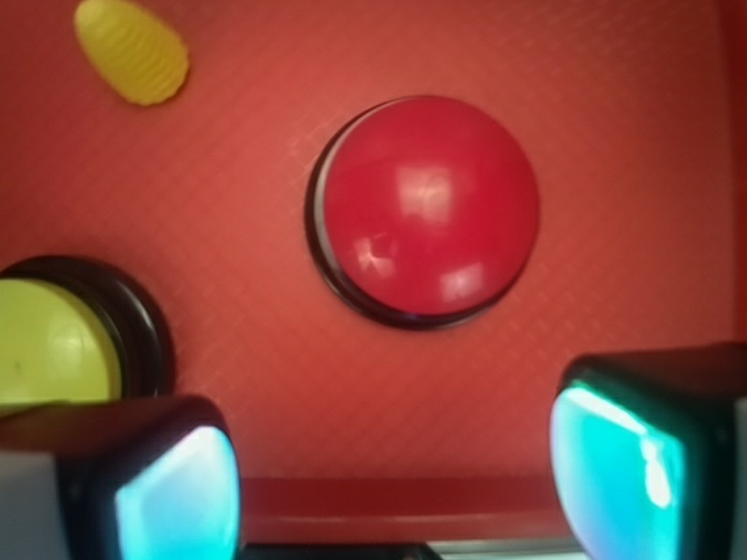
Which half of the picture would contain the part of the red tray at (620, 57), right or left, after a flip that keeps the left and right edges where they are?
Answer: Right
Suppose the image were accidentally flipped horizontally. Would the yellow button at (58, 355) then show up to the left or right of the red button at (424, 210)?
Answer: Right
